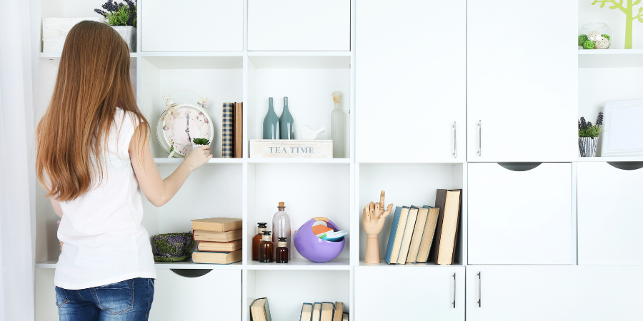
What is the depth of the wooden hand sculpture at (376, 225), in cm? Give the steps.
Endpoints: (382, 190), (365, 262)
True size ≈ 33.7 cm
Size in the image = √((382 - 365)² + (262 - 190)²) = 74 px
Focal length ≈ 410 px
Depth = focal length × true size / size in the image = 410 × 33.7 / 74 = 186.7 cm
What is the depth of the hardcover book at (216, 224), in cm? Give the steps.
Endpoints: (191, 224), (242, 224)
True size ≈ 22.7 cm
Size in the image = 242 - 191 = 51 px
Depth = focal length × true size / size in the image = 410 × 22.7 / 51 = 182.5 cm
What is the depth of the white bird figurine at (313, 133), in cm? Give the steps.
Endpoints: (299, 129), (325, 130)
True size ≈ 12.2 cm
Size in the image = √((325 - 299)² + (130 - 129)²) = 26 px
Depth = focal length × true size / size in the image = 410 × 12.2 / 26 = 192.4 cm
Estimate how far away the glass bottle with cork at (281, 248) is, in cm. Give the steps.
Endpoints: (281, 237), (281, 263)
True size ≈ 12.1 cm
Size in the image = 263 - 237 = 26 px
Depth = focal length × true size / size in the image = 410 × 12.1 / 26 = 190.8 cm
